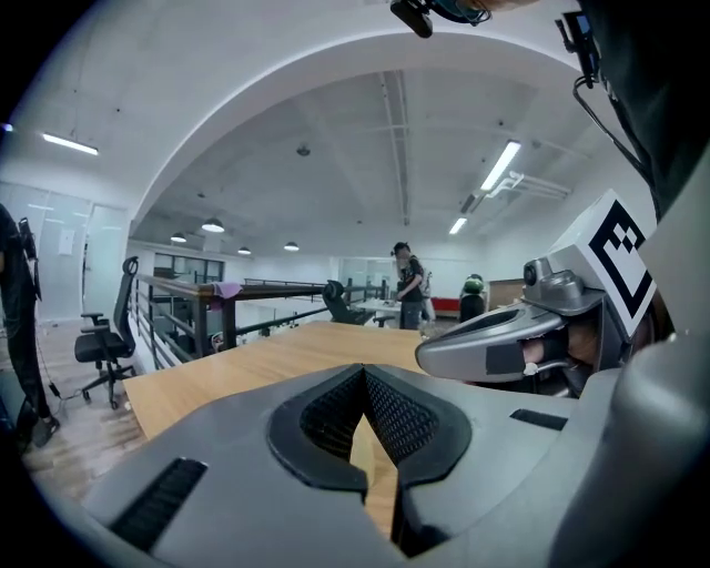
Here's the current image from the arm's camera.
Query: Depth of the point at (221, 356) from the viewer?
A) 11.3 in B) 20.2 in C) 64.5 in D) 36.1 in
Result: B
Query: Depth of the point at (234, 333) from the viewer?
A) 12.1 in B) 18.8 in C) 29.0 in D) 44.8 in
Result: C
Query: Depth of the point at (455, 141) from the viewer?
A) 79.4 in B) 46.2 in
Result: A
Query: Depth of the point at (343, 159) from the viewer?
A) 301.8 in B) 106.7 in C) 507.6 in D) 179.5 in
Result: B
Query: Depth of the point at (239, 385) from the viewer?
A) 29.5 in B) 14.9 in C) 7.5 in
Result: B
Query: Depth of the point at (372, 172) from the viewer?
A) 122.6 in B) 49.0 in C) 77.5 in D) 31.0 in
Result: A
